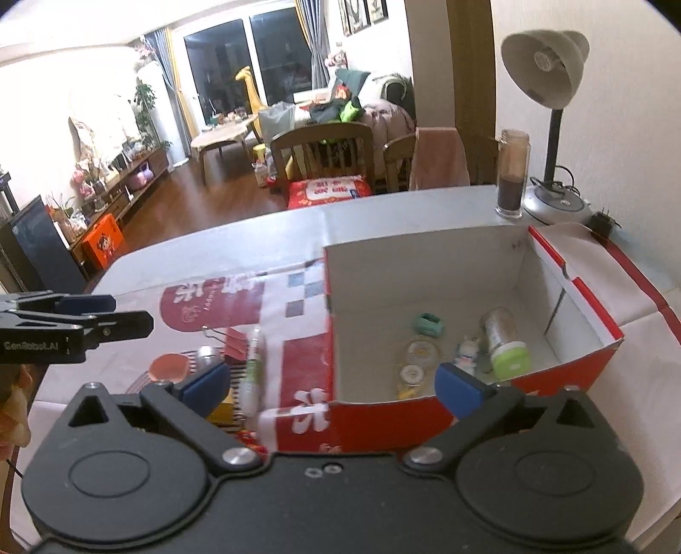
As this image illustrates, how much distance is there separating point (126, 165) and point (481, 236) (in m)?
4.097

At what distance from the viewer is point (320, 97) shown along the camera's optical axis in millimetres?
3585

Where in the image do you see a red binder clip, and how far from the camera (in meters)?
(234, 341), 0.411 meters

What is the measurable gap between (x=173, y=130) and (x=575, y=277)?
507.1 cm

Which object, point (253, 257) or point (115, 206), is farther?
point (115, 206)

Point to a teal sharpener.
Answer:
(430, 325)

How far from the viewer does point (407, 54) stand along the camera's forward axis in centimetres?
159.6

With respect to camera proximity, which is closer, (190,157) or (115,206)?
(115,206)

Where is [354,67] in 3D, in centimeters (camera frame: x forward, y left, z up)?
(324.2, -25.2, 280.7)

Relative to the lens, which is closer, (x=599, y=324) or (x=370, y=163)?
(x=599, y=324)

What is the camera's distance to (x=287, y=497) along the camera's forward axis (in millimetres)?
46

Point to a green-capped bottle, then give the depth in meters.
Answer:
(505, 345), 0.294 meters

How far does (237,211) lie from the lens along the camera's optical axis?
249.2 cm

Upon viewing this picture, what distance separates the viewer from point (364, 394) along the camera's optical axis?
32.7 cm

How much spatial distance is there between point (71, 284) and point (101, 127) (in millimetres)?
2014

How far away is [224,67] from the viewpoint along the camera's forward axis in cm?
361.0

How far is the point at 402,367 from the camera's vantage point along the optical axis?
0.335 metres

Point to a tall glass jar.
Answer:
[513,175]

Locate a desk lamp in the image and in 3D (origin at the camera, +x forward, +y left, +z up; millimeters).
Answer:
(549, 85), at (331, -339, 325)

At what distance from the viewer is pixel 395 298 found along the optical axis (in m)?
0.416

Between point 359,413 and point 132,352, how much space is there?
419 mm

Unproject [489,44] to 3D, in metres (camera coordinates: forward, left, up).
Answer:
(1.483, -1.070, 1.706)

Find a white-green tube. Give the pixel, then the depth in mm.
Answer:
(253, 362), 378 mm
